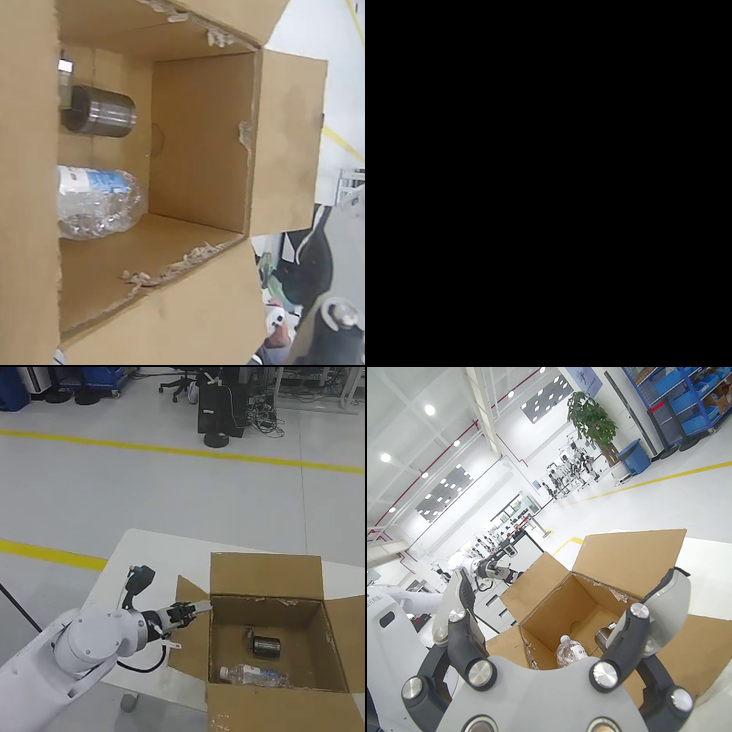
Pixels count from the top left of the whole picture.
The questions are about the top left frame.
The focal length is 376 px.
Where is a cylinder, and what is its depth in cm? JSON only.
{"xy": [98, 113], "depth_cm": 39.4}
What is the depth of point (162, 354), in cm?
30.4
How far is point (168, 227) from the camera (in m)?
0.493
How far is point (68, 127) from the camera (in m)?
0.407
